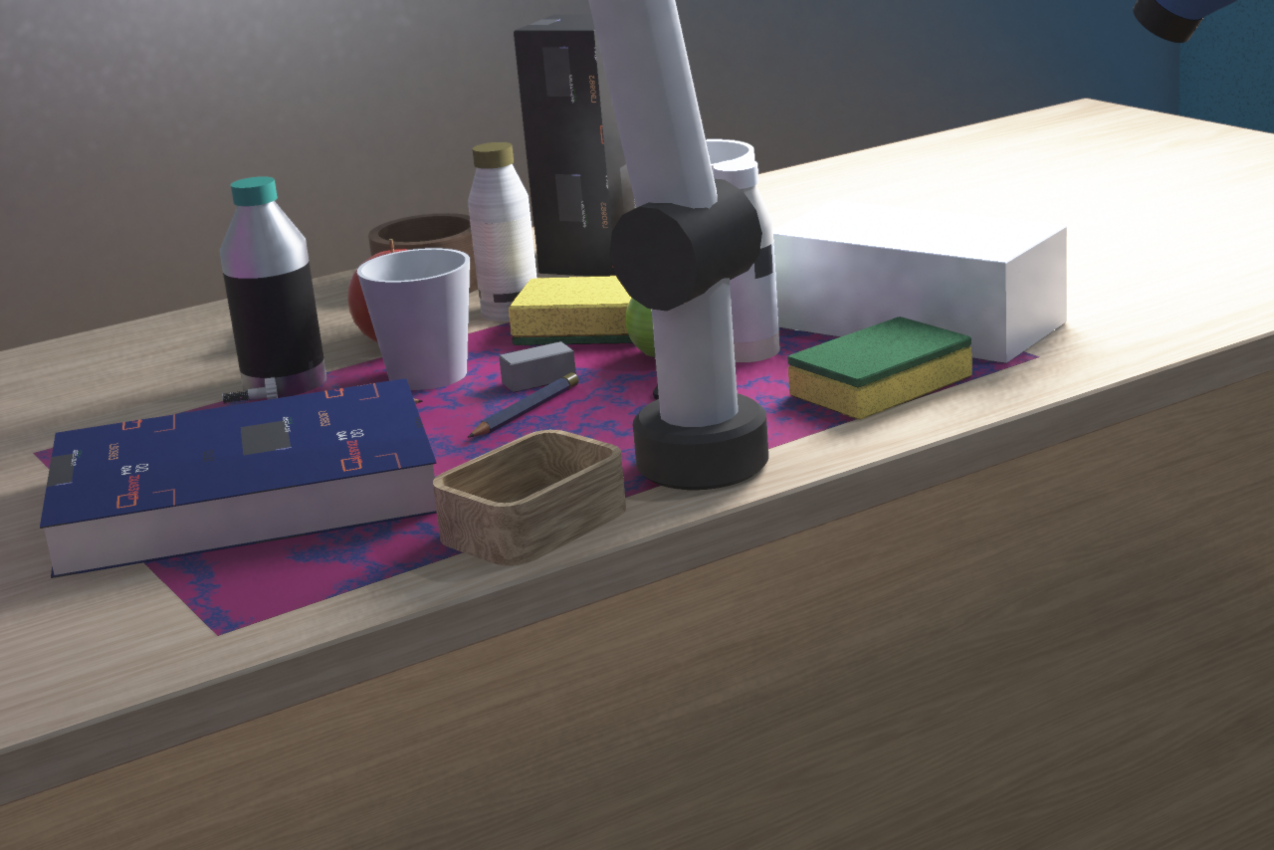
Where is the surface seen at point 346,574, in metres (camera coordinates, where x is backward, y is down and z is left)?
(-1.022, 0.083, 0.161)

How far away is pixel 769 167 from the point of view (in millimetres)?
4230

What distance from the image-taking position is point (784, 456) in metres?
1.128

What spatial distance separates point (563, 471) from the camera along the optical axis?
1.104m

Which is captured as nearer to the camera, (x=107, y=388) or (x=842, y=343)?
(x=842, y=343)

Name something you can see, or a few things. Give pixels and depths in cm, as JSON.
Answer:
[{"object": "box", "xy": [570, 145], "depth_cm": 147.2}, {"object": "sponge", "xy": [570, 312], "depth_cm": 134.4}]

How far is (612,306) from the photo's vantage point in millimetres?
1337

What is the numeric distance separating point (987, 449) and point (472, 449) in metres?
0.325

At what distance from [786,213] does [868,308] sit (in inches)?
14.15

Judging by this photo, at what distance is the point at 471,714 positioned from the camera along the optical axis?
100.81 inches

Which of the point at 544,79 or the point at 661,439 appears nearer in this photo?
the point at 661,439

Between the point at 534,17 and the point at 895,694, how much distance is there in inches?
77.13

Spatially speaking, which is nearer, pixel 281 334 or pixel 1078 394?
pixel 1078 394

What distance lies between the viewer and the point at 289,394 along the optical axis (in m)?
1.300

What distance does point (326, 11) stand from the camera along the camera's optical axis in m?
3.774

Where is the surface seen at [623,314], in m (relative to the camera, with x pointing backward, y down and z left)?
(-1.337, -0.080, 0.010)

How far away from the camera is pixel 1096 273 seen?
141.0 centimetres

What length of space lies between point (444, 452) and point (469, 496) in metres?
0.163
